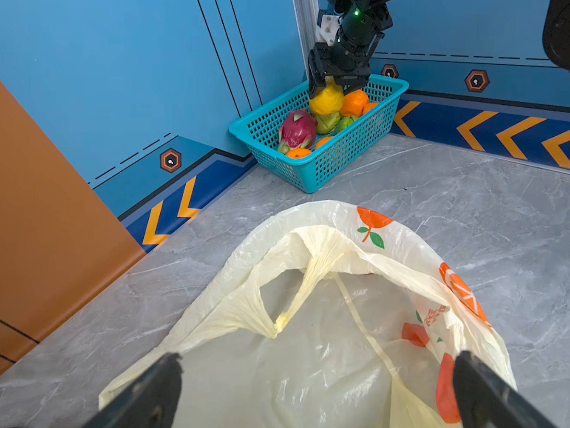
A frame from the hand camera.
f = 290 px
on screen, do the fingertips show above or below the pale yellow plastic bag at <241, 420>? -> Above.
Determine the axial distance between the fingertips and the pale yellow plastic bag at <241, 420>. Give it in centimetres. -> Roughly 13.4 centimetres.
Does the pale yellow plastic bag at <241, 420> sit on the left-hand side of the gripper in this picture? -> Yes.
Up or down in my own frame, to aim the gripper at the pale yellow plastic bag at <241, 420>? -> Down.
